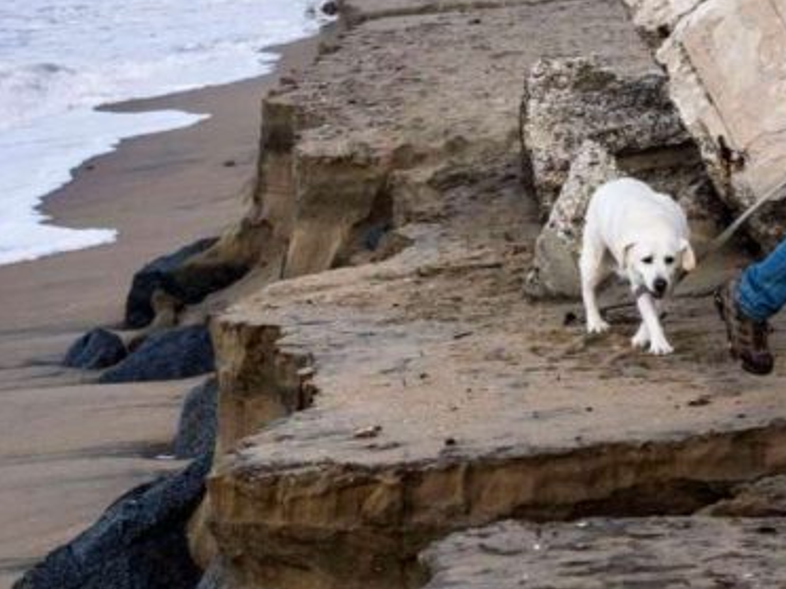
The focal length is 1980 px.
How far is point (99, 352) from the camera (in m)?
11.50
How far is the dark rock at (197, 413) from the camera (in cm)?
918.8
